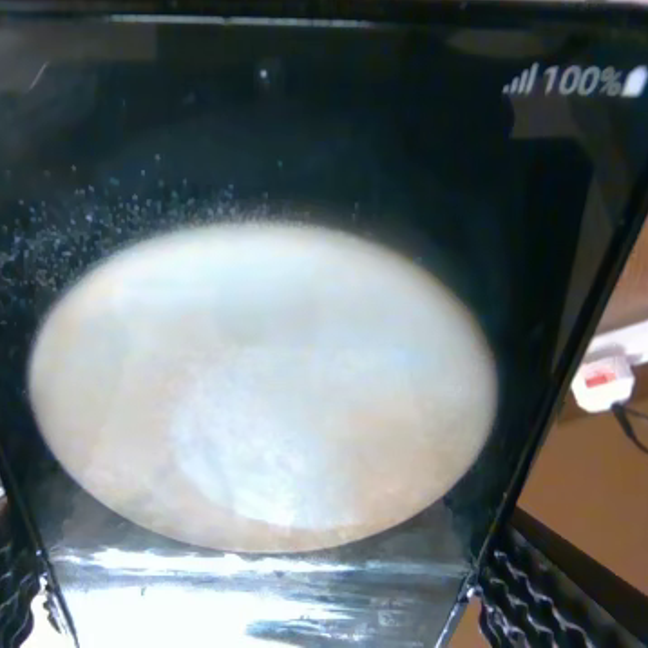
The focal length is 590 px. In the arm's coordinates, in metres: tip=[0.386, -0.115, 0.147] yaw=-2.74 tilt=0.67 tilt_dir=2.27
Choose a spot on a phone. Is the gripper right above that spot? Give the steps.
Phone: at (105, 133)
Spot straight below the gripper: (263, 531)
Gap right in the picture ~ -0.009 m
Gap up in the picture ~ 0.059 m
Picture right, in the arm's axes = (cos(yaw), sin(yaw)) = (cos(-2.74), sin(-2.74)) = (-0.920, -0.391)
Picture up, in the arm's axes = (-sin(yaw), cos(yaw)) = (0.391, -0.920)
Move = gap right * picture right + gap up * picture up = -0.009 * (-0.920, -0.391) + 0.059 * (0.391, -0.920) = (0.031, -0.051) m
Target = tip + move = (0.386, -0.115) + (0.031, -0.051) = (0.417, -0.166) m
Distance to move = sqrt(0.031**2 + (-0.051)**2) = 0.060 m
Lined up (within 0.02 m)? 0.060 >= 0.02, so no
